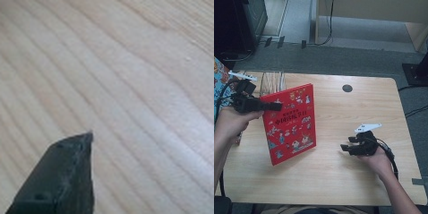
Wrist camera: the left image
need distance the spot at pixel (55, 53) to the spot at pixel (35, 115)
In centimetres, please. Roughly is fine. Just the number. 3
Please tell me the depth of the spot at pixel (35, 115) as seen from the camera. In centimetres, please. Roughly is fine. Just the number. 15
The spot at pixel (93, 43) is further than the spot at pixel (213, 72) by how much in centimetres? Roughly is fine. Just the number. 2
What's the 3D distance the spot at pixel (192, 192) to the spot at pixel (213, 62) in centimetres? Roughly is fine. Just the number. 5
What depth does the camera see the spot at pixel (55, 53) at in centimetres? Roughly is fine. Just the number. 17
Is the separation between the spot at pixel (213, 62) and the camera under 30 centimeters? Yes.
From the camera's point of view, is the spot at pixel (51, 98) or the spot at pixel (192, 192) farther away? spot at pixel (51, 98)
